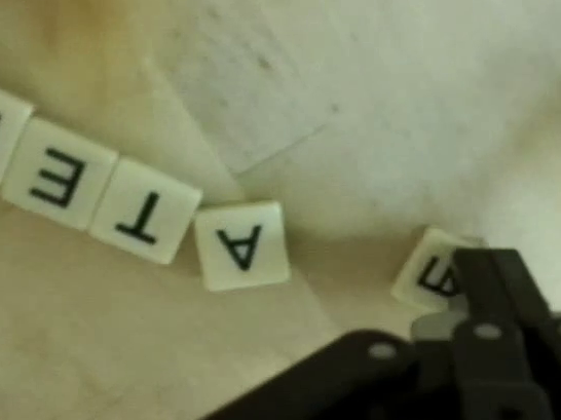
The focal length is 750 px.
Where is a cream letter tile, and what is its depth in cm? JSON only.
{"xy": [426, 265], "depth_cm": 17.4}
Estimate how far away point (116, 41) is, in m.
0.15
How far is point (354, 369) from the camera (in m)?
0.12
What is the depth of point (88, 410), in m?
0.18
